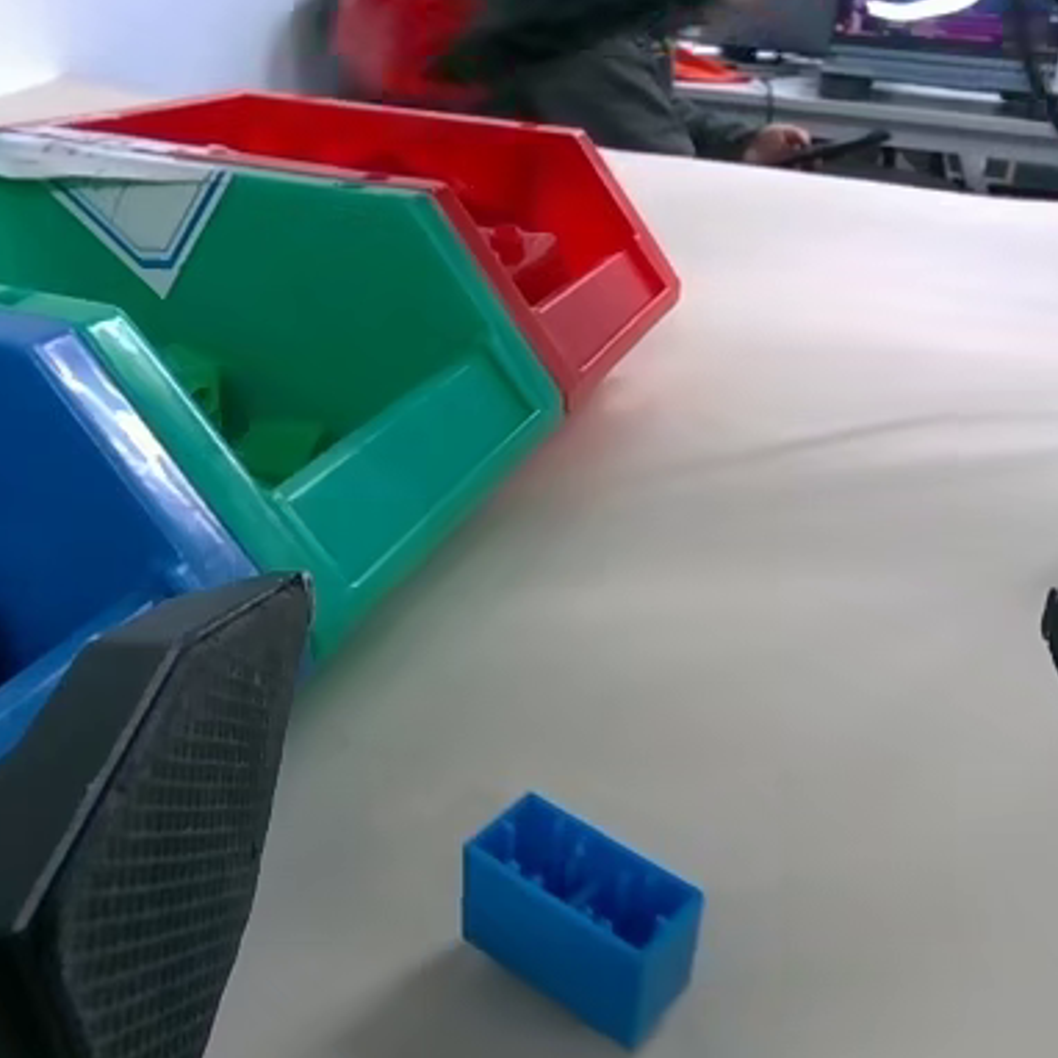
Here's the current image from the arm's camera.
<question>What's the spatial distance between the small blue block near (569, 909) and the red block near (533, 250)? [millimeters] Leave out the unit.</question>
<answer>209</answer>
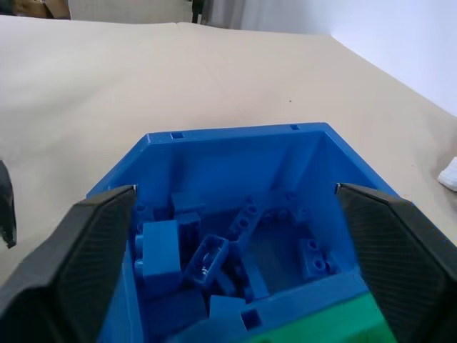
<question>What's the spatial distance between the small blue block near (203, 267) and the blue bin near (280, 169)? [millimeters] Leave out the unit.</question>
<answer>103</answer>
